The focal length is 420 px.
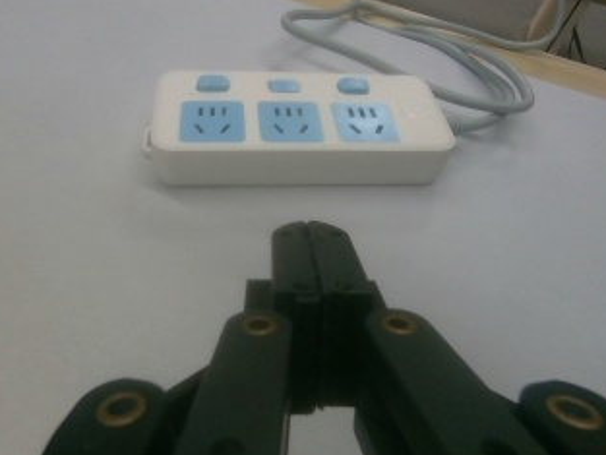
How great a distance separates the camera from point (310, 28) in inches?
13.93

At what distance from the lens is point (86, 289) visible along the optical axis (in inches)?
7.31

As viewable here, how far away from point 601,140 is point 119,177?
323 mm

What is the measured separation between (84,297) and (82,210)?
0.052 m

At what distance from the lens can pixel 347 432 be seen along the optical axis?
0.168 m

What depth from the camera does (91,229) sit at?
205 mm

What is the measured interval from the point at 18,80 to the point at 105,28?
84 millimetres

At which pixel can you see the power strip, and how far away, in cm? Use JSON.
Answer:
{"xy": [299, 126], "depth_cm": 22.9}

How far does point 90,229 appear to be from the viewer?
205mm

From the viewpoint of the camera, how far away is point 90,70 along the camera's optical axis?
0.923ft

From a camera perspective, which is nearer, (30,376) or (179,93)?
(30,376)

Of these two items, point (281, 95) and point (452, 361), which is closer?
point (452, 361)

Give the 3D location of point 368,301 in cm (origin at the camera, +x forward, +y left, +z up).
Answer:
(8.2, -1.2, -1.4)

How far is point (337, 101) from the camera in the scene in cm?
24.7

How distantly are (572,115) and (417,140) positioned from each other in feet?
0.546

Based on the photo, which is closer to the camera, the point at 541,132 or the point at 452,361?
the point at 452,361

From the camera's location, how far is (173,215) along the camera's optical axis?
218 millimetres

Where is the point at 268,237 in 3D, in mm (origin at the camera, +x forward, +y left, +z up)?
(219, 19, -5)

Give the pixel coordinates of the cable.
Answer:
[459, 99]
